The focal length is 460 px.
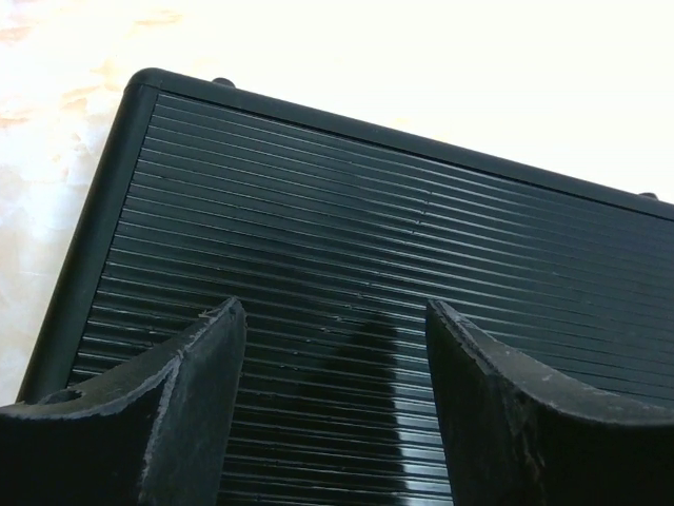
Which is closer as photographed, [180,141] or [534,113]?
[180,141]

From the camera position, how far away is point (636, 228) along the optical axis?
0.696 ft

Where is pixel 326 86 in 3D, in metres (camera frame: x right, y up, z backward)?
(-0.006, 0.101, -0.276)

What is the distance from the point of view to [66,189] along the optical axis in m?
0.214

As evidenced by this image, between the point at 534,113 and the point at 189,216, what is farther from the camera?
the point at 534,113

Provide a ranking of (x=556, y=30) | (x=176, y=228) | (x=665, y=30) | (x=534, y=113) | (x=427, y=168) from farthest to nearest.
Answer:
(x=665, y=30)
(x=556, y=30)
(x=534, y=113)
(x=427, y=168)
(x=176, y=228)

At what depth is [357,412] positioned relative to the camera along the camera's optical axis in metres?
0.147

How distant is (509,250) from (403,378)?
0.237 ft

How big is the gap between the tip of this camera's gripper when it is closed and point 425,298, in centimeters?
3.9

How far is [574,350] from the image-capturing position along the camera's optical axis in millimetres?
177

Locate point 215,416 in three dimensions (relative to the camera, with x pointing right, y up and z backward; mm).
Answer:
(-31, -41, -114)

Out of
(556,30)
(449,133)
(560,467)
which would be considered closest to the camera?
(560,467)

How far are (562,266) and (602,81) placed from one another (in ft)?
0.774

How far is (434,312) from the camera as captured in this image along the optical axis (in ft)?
0.456

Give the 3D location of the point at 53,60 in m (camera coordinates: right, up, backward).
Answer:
(-0.149, 0.101, -0.234)

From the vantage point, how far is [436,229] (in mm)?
181

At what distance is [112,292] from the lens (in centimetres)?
14.2

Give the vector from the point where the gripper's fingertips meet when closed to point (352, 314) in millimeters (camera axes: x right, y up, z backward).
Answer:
(7, -2, -9)

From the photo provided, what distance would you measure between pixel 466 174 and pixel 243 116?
0.096 metres

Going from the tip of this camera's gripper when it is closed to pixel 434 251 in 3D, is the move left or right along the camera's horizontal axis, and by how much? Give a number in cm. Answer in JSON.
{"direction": "right", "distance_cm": 3.9}

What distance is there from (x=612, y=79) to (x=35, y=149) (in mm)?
394

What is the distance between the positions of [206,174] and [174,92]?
0.127 ft

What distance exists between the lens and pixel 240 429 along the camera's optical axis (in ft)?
0.443

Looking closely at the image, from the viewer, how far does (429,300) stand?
0.156 metres

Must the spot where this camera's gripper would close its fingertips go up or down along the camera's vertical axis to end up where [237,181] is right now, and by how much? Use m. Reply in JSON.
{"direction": "up", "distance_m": 0.045}

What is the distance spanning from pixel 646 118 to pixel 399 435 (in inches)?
13.26
